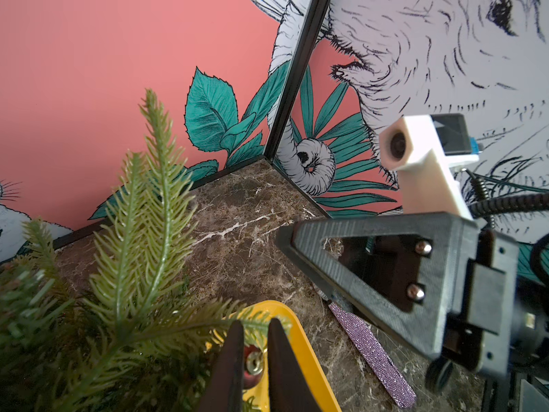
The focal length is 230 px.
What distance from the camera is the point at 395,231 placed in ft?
0.417

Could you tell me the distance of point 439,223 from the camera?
123 millimetres

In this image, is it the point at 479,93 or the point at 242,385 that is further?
the point at 479,93

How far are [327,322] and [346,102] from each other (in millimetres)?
481

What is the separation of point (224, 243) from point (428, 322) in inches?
17.63

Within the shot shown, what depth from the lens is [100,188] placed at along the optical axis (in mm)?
441

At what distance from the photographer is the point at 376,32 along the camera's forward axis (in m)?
0.494

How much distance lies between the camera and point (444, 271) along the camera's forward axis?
11.9cm

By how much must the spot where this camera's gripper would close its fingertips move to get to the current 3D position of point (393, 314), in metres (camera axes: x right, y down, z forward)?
(0.065, 0.001, 0.023)

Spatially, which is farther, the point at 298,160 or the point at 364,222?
the point at 298,160

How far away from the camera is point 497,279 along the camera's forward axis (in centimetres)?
11.6

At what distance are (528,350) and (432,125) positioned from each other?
125 millimetres

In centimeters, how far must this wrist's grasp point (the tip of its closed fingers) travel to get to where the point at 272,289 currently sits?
41.1

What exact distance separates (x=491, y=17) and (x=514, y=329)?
1.537 feet

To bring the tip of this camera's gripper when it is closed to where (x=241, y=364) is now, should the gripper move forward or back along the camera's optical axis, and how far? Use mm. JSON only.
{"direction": "back", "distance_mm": 22}

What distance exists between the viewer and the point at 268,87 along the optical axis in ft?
2.053

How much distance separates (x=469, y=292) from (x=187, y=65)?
0.502 meters

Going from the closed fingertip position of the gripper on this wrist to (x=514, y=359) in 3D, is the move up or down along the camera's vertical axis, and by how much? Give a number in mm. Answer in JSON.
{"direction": "down", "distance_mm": 29}

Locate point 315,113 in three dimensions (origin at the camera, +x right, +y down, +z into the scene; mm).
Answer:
(112, -247, 661)

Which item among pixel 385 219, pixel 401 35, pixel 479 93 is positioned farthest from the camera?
pixel 401 35

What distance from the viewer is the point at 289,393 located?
0.203 ft

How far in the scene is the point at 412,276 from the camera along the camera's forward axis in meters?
0.125

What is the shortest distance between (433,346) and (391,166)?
104mm

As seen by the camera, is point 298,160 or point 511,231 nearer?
point 511,231

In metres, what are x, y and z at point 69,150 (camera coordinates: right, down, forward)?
(-0.352, -0.089, 0.361)

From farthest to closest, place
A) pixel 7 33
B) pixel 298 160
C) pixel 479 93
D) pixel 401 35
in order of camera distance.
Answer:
pixel 298 160
pixel 401 35
pixel 479 93
pixel 7 33

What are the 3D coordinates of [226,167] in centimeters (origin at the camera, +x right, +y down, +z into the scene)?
(-15.3, -11.6, 71.3)
